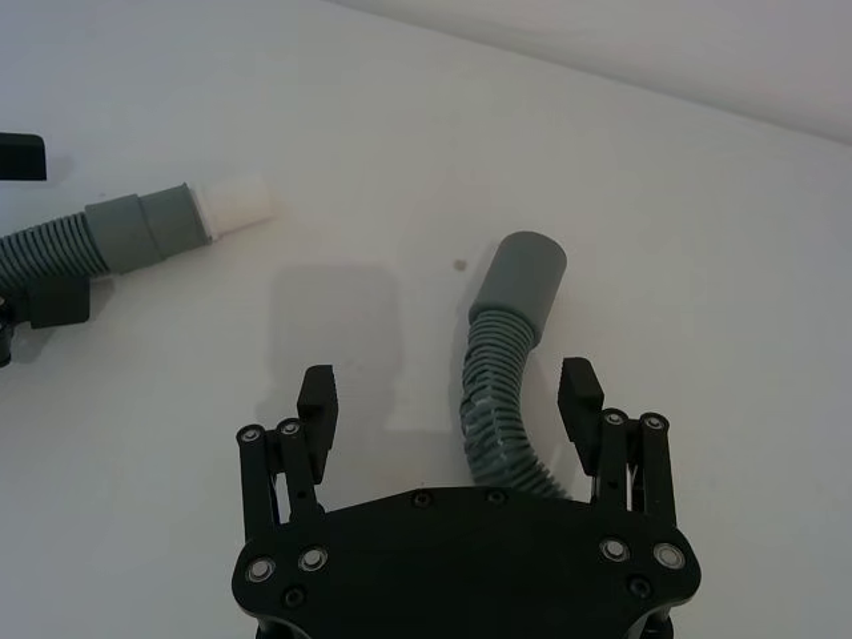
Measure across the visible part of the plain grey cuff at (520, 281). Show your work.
True size ≈ 2.6 cm
Endpoints: (487, 268), (554, 296)
Apparent size = √((554 − 487)² + (296 − 268)²) = 73 px
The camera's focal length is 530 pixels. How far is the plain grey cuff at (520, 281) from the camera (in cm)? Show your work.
Distance = focal length × true size ÷ apparent size = 530 × 2.6 ÷ 73 = 18.9 cm
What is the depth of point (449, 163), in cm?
24.7
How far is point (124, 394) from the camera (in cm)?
17.2
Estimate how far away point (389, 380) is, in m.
0.187
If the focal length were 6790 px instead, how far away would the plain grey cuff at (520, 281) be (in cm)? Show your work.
Distance = focal length × true size ÷ apparent size = 6790 × 2.6 ÷ 73 = 241.8 cm
